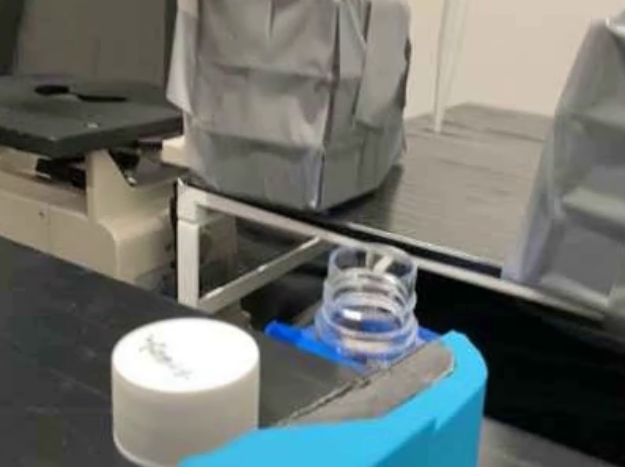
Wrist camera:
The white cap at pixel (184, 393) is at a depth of 17 centimeters.
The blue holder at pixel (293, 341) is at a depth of 26 centimeters.
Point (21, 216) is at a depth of 49 centimeters.
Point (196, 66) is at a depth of 39 centimeters.
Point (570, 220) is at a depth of 28 centimeters.
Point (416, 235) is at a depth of 36 centimeters.
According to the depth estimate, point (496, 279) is 33 centimeters from the camera.
